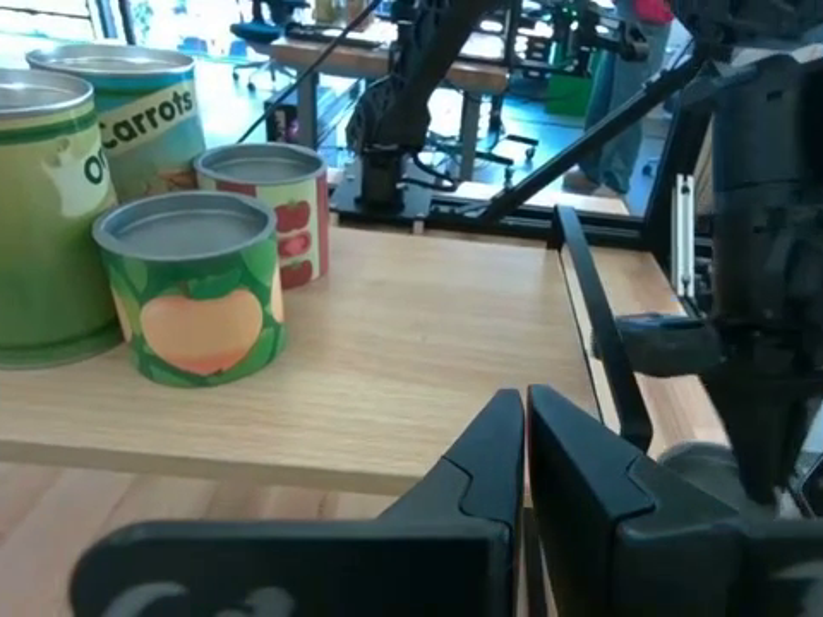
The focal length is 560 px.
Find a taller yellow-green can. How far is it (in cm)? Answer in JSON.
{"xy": [12, 173], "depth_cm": 18.2}
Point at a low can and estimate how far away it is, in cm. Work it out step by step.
Position in the image: (184, 240)
Edges: (179, 194), (207, 384)
Span in the image = sqrt((207 - 179)**2 + (384 - 194)**2) = 192 px
Physical span ~ 8.0 cm
Distance = focal length * physical span / span in the image = 560 * 8.0 / 192 = 23.3 cm
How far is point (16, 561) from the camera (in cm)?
29.8
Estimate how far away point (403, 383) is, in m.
0.250
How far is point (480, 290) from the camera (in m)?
0.327
